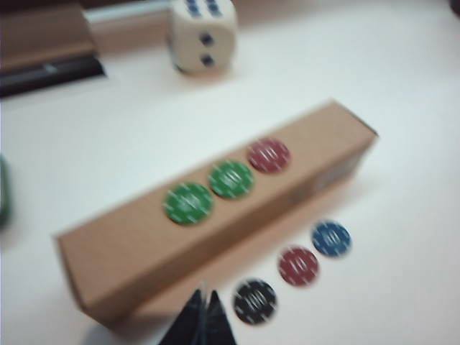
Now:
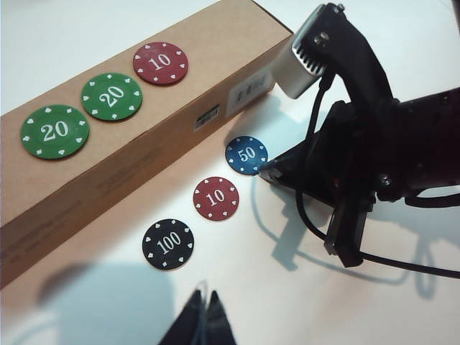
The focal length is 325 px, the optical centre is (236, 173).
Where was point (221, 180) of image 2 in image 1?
[304, 252]
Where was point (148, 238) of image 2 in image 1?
[239, 295]
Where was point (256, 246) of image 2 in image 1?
[332, 319]
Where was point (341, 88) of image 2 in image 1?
[420, 179]
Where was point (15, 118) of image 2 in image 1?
[159, 189]
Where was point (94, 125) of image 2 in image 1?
[217, 201]
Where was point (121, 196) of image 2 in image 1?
[221, 255]
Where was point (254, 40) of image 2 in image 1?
[345, 139]
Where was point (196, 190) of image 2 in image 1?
[283, 258]
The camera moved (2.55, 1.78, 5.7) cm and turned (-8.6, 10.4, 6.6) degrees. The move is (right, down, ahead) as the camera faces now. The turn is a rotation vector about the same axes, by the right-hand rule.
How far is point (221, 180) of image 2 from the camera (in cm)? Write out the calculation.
Match in image 1: (304, 252)
Lens distortion: small
With the camera's turn undone = (304, 252) rotated by (8.6, -10.4, -6.6) degrees = (249, 196)
Shift in x = 249 − 221 = 28 px
Pixels from centre = 249 − 236 = 13 px
Depth = (focal length × move right − pixels from centre × move ahead) / shift = (325 × 2.55 − 13 × 5.7) / 28 = (828.75 − 74.1) / 28 = 754.65 / 28 = 27.0 cm
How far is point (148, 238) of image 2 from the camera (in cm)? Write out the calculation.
Match in image 1: (239, 295)
Lens distortion: small
With the camera's turn undone = (239, 295) rotated by (8.6, -10.4, -6.6) degrees = (192, 245)
Shift in x = 192 − 148 = 44 px
Pixels from centre = 192 − 236 = -44 px
Depth = (focal length × move right − pixels from centre × move ahead) / shift = (325 × 2.55 − (-44) × 5.7) / 44 = (828.75 − (-250.8)) / 44 = 1079.55 / 44 = 24.5 cm
